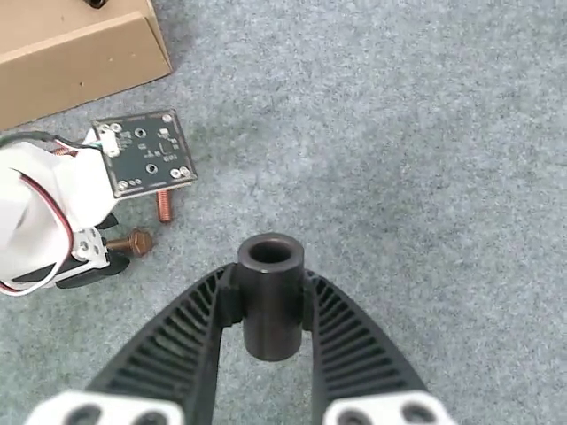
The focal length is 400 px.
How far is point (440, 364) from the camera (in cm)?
27.7
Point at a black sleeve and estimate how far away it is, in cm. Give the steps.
Location: (268, 320)
Endpoints: (270, 233), (270, 361)
Size in pixels = 361 − 233 = 128 px
Real size ≈ 4.3 cm
Depth = focal length × real size ÷ size in pixels = 400 × 4.3 ÷ 128 = 13.4 cm
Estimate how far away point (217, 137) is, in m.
0.321
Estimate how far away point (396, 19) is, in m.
0.354
